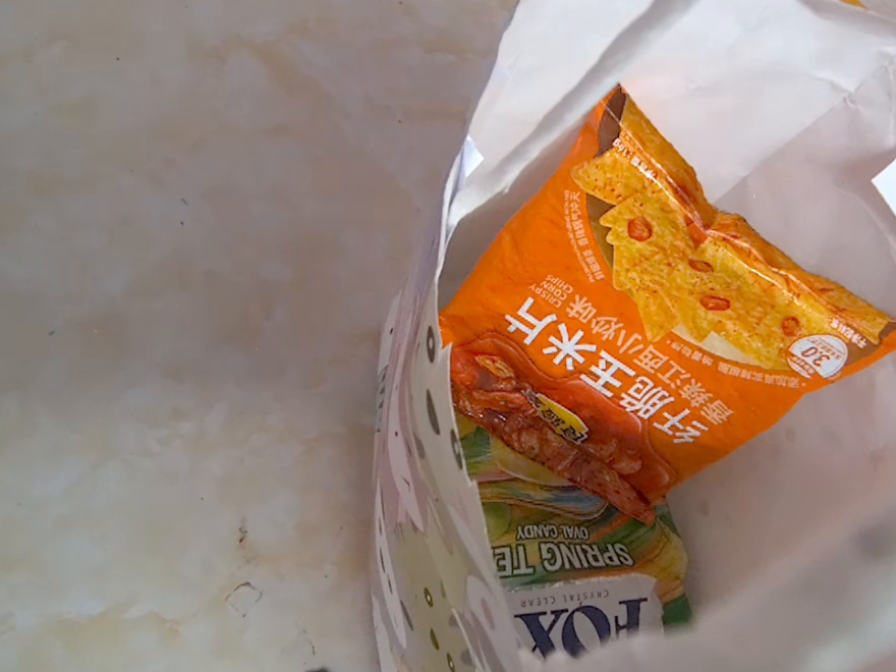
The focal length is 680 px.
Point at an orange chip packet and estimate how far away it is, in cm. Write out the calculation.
Pixel: (636, 330)
Endpoints: (507, 224), (765, 430)
Size in pixels = √((765 - 507)² + (430 - 224)²) = 330 px
Real size ≈ 12.3 cm
Depth = focal length × real size / size in pixels = 680 × 12.3 / 330 = 25.3 cm
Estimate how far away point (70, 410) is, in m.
0.320
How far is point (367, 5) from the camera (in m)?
0.456
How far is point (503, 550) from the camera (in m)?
0.277
